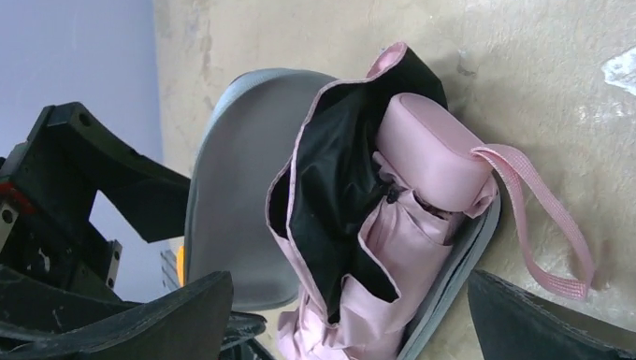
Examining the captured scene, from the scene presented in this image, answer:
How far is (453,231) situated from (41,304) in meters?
0.16

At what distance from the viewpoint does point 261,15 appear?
0.36 m

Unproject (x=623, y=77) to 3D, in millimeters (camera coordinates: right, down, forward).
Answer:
(104, -35, 128)

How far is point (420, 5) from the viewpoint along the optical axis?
20.4 cm

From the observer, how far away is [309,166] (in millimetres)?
159

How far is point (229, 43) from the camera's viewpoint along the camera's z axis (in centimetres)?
43.5

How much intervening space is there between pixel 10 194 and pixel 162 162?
61.2 cm

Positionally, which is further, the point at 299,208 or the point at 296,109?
the point at 296,109

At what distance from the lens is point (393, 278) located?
0.17m

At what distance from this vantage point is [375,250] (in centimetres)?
16.3

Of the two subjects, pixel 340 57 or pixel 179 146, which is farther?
pixel 179 146

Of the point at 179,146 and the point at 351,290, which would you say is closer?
the point at 351,290

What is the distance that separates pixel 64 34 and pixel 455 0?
707 millimetres

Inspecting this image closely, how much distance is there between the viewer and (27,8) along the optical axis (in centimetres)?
65.8

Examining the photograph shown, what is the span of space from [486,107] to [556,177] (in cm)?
4.4

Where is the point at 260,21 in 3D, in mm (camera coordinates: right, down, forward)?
(-51, -142, 365)

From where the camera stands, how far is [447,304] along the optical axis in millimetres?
192

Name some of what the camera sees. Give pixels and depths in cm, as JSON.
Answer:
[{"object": "lid", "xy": [239, 196], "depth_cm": 22.8}, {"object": "umbrella", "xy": [417, 216], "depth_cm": 15.8}]
